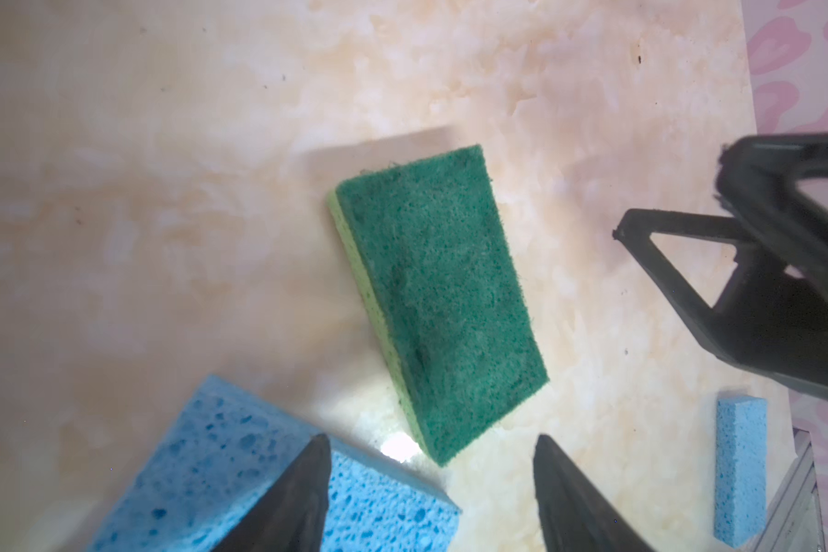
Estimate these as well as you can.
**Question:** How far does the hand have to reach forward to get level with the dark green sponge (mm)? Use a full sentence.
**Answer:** Moving straight along its axis, the tool tip reaches the level of the dark green sponge after 47 millimeters.

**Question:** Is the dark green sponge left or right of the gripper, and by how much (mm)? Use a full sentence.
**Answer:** The TCP must translate sideways to align with the dark green sponge, by 5 millimeters right.

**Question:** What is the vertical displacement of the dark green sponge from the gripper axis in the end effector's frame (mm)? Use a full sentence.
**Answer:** According to the wrist camera, the dark green sponge sits relative to the claw's center line at 20 millimeters up.

